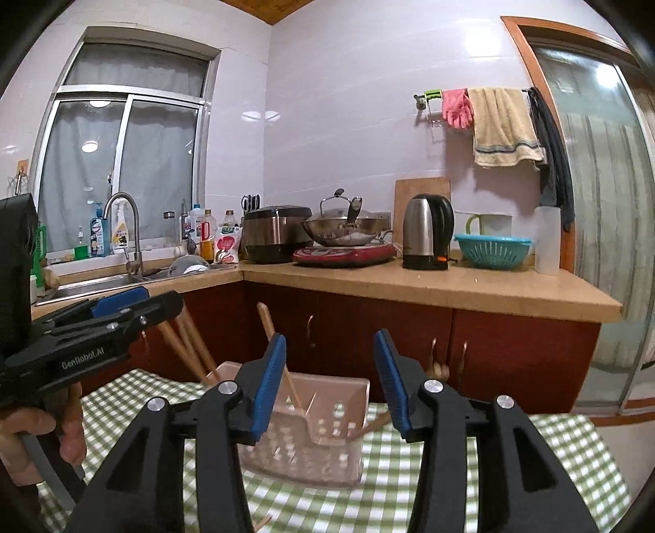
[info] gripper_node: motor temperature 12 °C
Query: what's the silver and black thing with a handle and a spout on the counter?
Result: it's an electric kettle.
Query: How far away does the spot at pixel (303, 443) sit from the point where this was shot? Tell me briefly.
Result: 21.6 cm.
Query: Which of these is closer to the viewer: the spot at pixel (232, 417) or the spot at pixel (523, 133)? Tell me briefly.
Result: Looks like the spot at pixel (232, 417).
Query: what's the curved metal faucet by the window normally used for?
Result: running water into the sink
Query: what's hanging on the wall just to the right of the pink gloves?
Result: a beige towel
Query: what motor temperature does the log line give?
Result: the log gives a motor temperature of 12 °c.
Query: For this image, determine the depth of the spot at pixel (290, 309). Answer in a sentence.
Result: It's roughly 77.7 cm from the lens.
